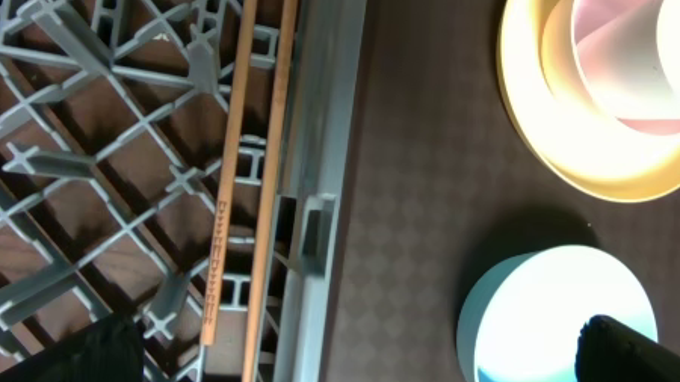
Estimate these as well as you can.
Is the rack near (348, 49) or is pixel (94, 216) the farther one from the camera? Return JSON.
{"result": "pixel (94, 216)"}
Checking: how far is pixel (358, 328) from my camera right now (centimetres)? Return JSON.
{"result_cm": 28.7}
closest to cam between pixel (505, 71) and pixel (301, 27)? Return JSON.
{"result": "pixel (301, 27)"}
With pixel (98, 328) as zero, what's the depth of pixel (209, 379) (centimetres)? Return JSON.
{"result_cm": 17.9}
Report the depth value at pixel (262, 23). (Unit: centimetres) Return JSON.
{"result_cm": 27.2}
How far is it from the rack near (348, 49) over to pixel (209, 379) (centimetres)? Return JSON.
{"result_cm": 18.9}
